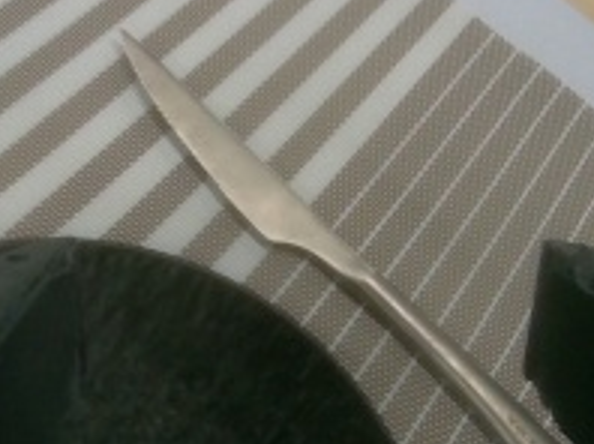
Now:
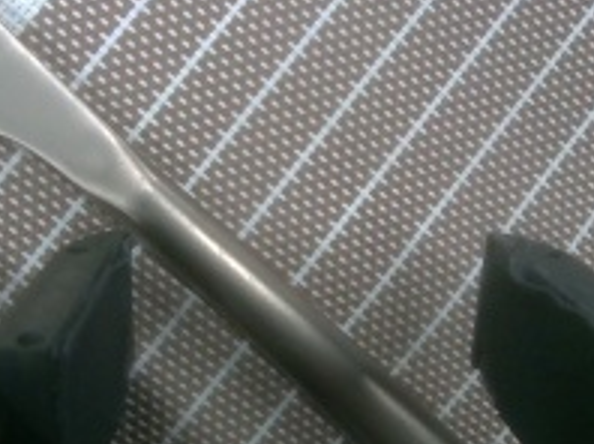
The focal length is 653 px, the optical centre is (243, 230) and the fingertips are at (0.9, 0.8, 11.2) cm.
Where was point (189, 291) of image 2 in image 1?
[386, 331]
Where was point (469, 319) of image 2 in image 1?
[525, 342]
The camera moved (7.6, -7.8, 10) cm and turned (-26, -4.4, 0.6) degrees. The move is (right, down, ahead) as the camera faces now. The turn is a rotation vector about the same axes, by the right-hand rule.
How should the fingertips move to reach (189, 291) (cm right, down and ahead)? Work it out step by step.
Match in image 1: (386, 331)
Lens distortion: small
Without the rotation = (386, 331) rotated by (26, 4.4, -0.6) degrees = (446, 25)
Disparity in y = 25 - 291 = -266 px
Pixels from centre = 25 - 230 = -205 px
Depth = (focal length * move down - pixels from centre * move ahead) / disparity = (653 * (-7.8) - (-205) * 10) / (-266) = (-5093.4 - (-2050)) / (-266) = -3043.4 / (-266) = 11.4 cm
Right of the camera = (x - centre x) * depth / focal length = (189 - 243) * 11.4 / 653 = -0.9 cm
Down from the camera = (y - centre y) * depth / focal length = (291 - 230) * 11.4 / 653 = 1.1 cm
Offset = (right, down, depth) - fingertips = (-0.9, 1.1, 11.4) - (0.9, 0.8, 11.2) = (-1.8, 0.3, 0.2) cm
Between the fingers? yes
